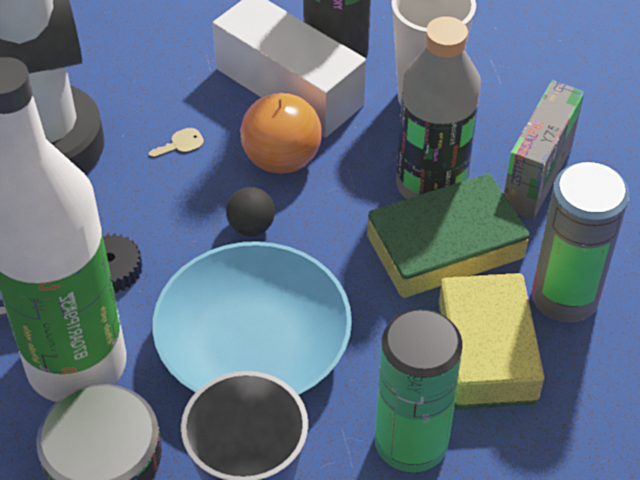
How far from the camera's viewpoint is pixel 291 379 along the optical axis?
98.5cm

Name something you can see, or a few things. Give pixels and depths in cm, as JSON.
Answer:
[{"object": "sponge", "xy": [446, 234], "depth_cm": 104.2}, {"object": "bottle", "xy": [52, 255], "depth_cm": 84.5}]

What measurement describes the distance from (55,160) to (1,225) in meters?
0.05

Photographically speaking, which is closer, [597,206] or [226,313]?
[597,206]

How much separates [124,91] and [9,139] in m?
0.40

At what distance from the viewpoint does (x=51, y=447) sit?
36.13 inches

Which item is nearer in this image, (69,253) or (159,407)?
(69,253)

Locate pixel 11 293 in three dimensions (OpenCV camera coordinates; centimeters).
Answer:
(-20.6, 3.6, 88.3)

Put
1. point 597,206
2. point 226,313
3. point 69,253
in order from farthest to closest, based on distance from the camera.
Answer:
point 226,313 > point 597,206 > point 69,253

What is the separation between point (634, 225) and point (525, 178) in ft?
0.35

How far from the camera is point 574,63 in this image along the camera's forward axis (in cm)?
120.6

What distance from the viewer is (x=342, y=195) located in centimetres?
110.7

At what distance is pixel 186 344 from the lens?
3.289ft

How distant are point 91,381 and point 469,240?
0.31m

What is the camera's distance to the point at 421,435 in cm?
90.0

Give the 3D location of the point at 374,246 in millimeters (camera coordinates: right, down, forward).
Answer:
(44, 5, 1068)

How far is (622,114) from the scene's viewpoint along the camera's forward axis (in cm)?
116.6

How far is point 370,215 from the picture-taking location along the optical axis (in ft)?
3.46
